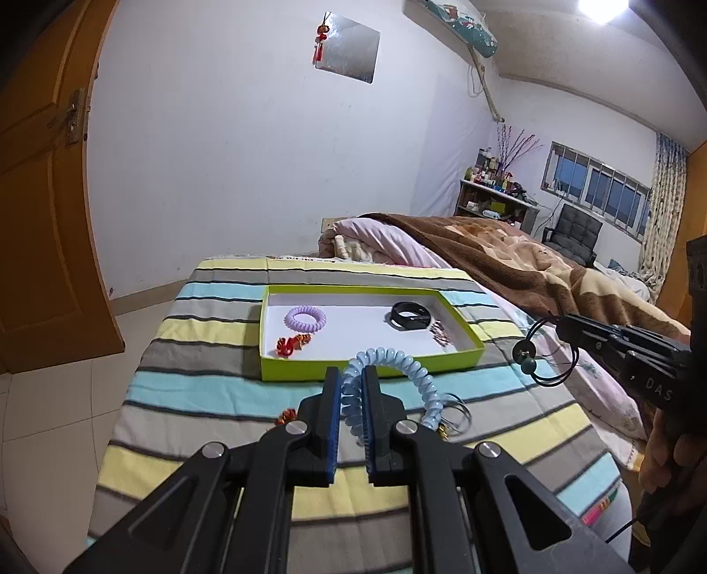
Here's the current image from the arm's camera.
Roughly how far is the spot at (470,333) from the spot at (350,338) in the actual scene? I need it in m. 0.172 m.
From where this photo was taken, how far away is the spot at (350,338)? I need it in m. 0.356 m.
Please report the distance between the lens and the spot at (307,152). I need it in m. 1.267 m.
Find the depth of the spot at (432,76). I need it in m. 1.404 m.
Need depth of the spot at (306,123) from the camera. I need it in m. 1.165 m.
